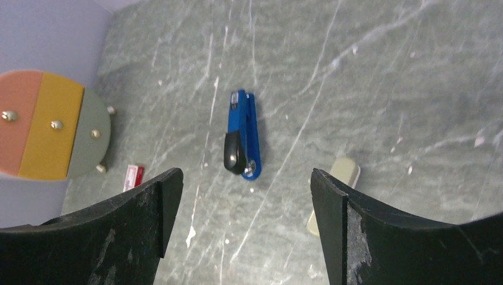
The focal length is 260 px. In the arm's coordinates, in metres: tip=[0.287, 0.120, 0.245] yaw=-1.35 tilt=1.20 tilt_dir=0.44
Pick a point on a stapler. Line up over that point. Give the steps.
Stapler: pixel (235, 148)
Spot straight below the gripper: (341, 196)
Error right in the picture: about -0.135 m
Error up in the picture: about 0.071 m
Picture right, in the arm's axes = (cos(yaw), sin(yaw)) = (cos(-1.35), sin(-1.35)) = (0.219, -0.976)
Picture up, in the arm's axes = (-sin(yaw), cos(yaw)) = (0.976, 0.219)
Move = error right * picture right + error up * picture up = -0.135 * (0.219, -0.976) + 0.071 * (0.976, 0.219) = (0.040, 0.147) m
New position = tip + move = (0.287, 0.120) + (0.040, 0.147) = (0.327, 0.267) m
Length of the move = sqrt(0.040^2 + 0.147^2) = 0.152 m
Lined up before moving (within 0.02 m)? 0.152 >= 0.02, so no
